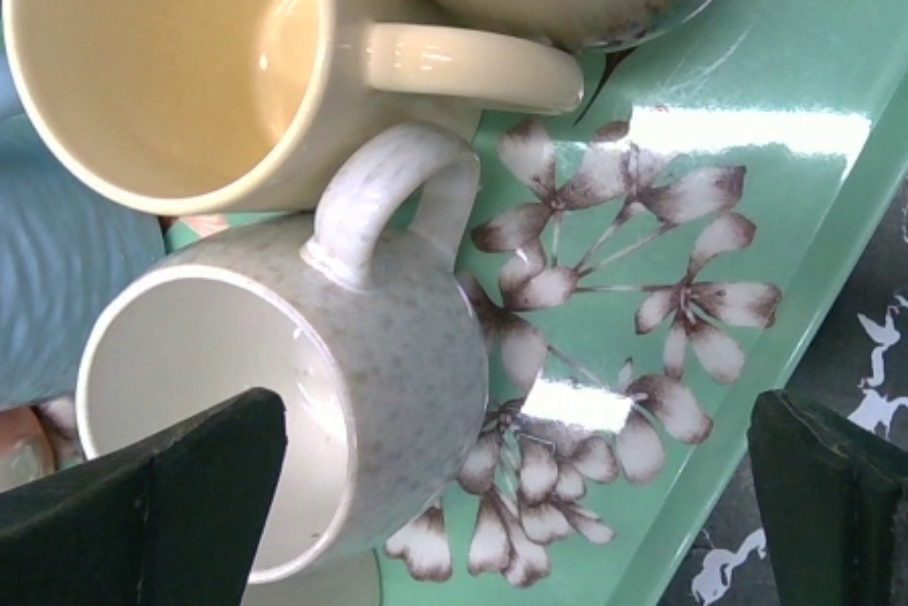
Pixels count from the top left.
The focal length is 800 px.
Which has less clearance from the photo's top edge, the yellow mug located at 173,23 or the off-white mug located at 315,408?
the yellow mug
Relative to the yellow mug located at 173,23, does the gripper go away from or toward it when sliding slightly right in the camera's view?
away from
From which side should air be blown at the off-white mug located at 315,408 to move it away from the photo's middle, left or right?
right
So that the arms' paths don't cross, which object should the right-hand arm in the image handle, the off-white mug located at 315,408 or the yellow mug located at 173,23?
the off-white mug
